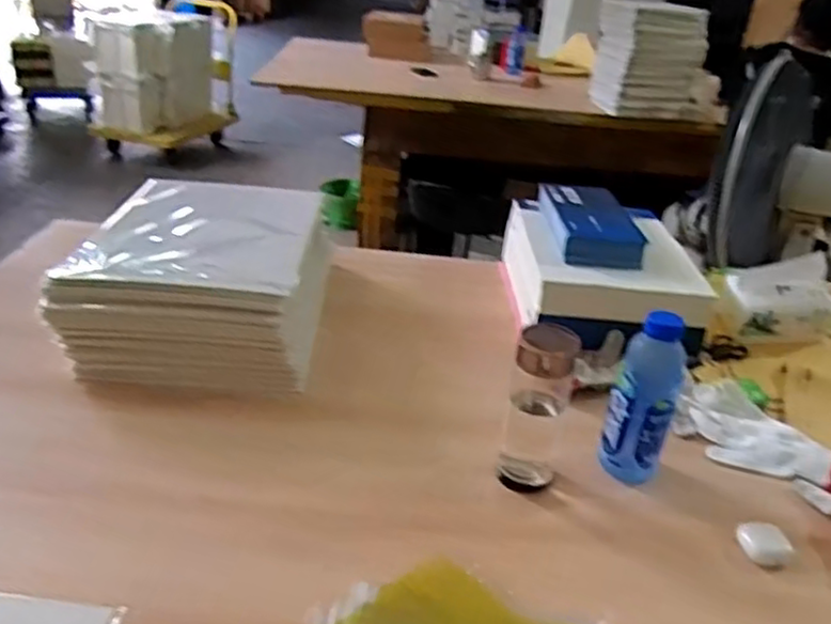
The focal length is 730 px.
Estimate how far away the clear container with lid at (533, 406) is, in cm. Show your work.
Edge pixels: (553, 323), (518, 490)
True span ≈ 18.8 cm
Span in the image = √((553 - 518)² + (490 - 323)²) = 171 px
Depth = focal length · true span / span in the image = 730 · 18.8 / 171 = 80.3 cm
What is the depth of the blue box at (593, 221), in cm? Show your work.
Edge pixels: (540, 184), (641, 267)
True span ≈ 21.2 cm
Span in the image = √((641 - 540)² + (267 - 184)²) = 131 px
Depth = focal length · true span / span in the image = 730 · 21.2 / 131 = 118.1 cm
